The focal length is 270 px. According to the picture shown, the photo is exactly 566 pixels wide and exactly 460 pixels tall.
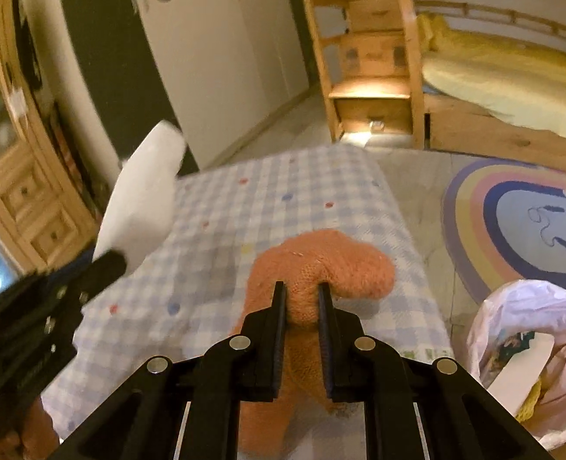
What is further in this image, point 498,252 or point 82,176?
point 82,176

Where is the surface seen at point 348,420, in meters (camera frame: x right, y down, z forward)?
(0.040, 0.122, 0.136)

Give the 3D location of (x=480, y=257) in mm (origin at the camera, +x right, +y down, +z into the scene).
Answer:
(573, 83, 630)

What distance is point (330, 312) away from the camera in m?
0.092

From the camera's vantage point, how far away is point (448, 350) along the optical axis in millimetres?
169

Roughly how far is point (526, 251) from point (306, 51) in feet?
7.813

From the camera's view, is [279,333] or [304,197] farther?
[304,197]

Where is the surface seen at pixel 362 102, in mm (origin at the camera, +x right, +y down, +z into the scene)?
(407, -666, 1241)

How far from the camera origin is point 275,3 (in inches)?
61.87

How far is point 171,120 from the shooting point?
1.160 meters

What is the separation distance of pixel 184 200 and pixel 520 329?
0.632m

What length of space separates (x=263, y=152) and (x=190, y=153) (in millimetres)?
428

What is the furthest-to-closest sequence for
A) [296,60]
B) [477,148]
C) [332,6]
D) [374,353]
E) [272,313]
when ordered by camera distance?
[296,60], [332,6], [477,148], [272,313], [374,353]

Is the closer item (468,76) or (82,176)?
(468,76)

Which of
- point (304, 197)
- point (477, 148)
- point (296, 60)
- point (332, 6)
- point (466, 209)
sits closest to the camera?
point (304, 197)

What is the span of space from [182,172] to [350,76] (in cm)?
109.9

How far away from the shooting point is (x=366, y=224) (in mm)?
269

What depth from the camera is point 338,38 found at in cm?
120.3

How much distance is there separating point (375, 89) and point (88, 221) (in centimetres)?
151.7

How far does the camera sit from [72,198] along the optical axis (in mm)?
932

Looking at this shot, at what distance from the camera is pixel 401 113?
1179 mm

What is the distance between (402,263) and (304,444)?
175 millimetres

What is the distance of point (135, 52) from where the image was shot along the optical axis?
0.872m
